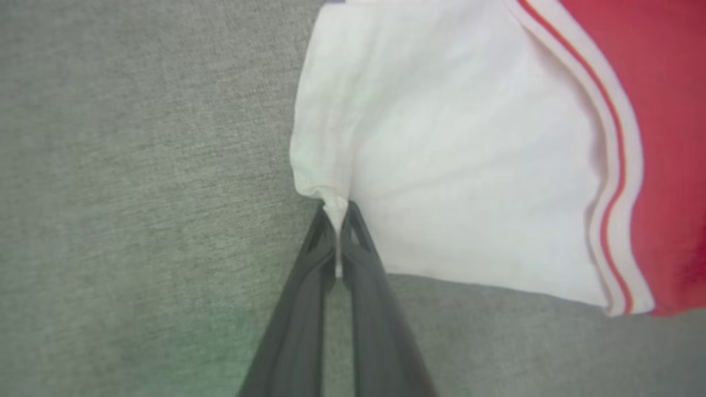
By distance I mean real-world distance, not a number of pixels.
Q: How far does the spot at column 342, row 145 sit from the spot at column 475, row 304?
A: Approx. 3.0 inches
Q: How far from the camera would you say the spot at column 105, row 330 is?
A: Approx. 3.5 inches
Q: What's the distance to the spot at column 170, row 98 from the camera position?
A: Approx. 3.7 inches
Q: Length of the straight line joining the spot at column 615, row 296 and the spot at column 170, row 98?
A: Approx. 7.3 inches
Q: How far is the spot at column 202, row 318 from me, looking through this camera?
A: Approx. 3.6 inches
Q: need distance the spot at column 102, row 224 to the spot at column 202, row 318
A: Approx. 1.9 inches
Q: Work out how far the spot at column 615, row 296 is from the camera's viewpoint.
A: Approx. 4.0 inches
